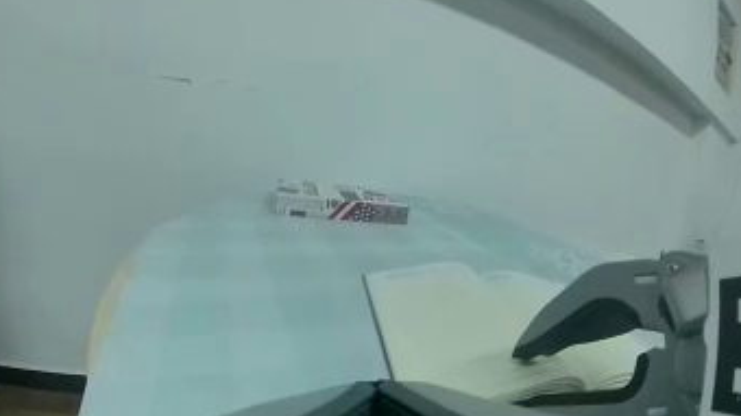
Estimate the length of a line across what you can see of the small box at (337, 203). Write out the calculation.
True size: about 25.6 cm
Opposite edges: (275, 196), (409, 211)
Size in the image = sqrt((409 - 275)^2 + (211 - 196)^2) = 135 px
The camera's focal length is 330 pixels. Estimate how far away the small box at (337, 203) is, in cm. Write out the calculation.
Distance = focal length * true size / size in the image = 330 * 25.6 / 135 = 62.6 cm
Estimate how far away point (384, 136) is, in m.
0.91
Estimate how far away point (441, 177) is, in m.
1.00
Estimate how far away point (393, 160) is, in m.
0.94
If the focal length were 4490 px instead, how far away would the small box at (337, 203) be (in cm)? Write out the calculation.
Distance = focal length * true size / size in the image = 4490 * 25.6 / 135 = 851.4 cm
